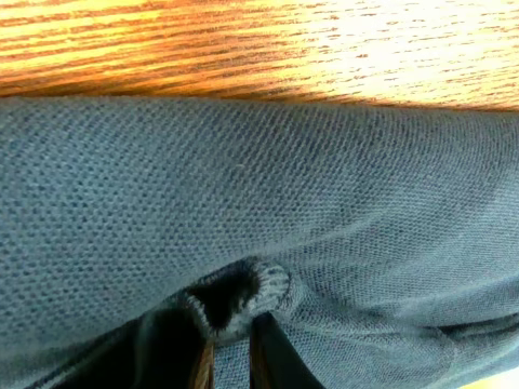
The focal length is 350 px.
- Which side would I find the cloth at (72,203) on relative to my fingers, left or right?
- left
